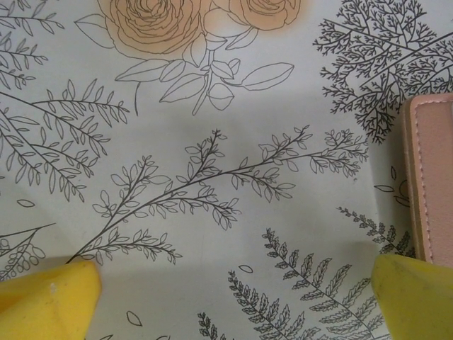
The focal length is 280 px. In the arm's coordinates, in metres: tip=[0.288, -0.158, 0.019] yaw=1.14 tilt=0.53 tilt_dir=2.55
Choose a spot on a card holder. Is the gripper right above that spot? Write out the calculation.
Card holder: at (427, 113)
Going straight down, the gripper lands at: (232, 267)
Gap right in the picture ≈ 0.072 m
Gap up in the picture ≈ 0.054 m
Picture right, in the arm's axes = (cos(yaw), sin(yaw)) = (cos(1.14), sin(1.14)) = (0.418, 0.909)
Picture up, in the arm's axes = (-sin(yaw), cos(yaw)) = (-0.909, 0.418)
Move = gap right × picture right + gap up × picture up = 0.072 × (0.418, 0.909) + 0.054 × (-0.909, 0.418) = (-0.019, 0.088) m
New position = tip + move = (0.288, -0.158) + (-0.019, 0.088) = (0.269, -0.070) m
Length of the move = √((-0.019)² + 0.088²) = 0.090 m
Lined up (within 0.02 m)? 0.090 ≥ 0.02, so no
